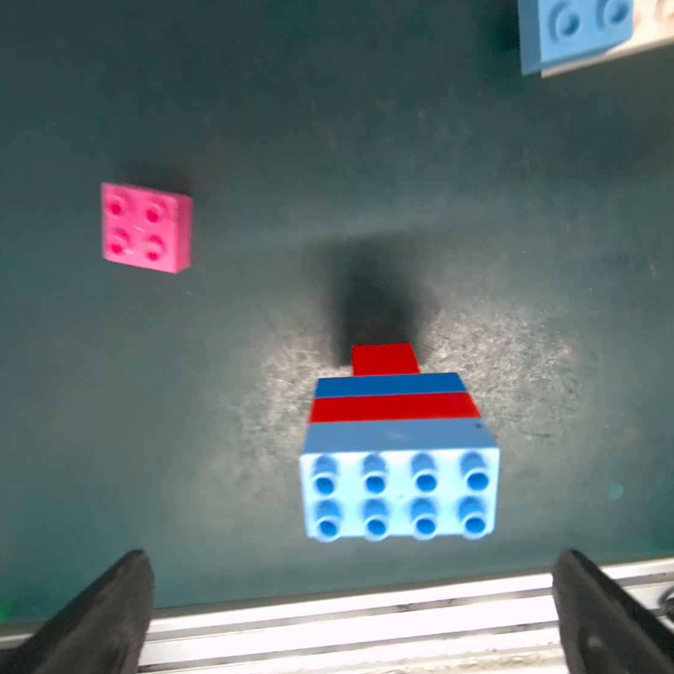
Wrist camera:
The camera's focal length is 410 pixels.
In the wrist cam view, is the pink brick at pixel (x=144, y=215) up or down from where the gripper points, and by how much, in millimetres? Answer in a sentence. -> Nudge it 58 mm up.
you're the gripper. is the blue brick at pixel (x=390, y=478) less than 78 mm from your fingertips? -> yes
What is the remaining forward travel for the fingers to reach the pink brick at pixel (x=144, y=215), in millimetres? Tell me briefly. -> The pink brick at pixel (x=144, y=215): 128 mm.
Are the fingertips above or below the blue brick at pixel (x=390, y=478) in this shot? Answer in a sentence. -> The fingertips appear below the blue brick at pixel (x=390, y=478) in the shot.
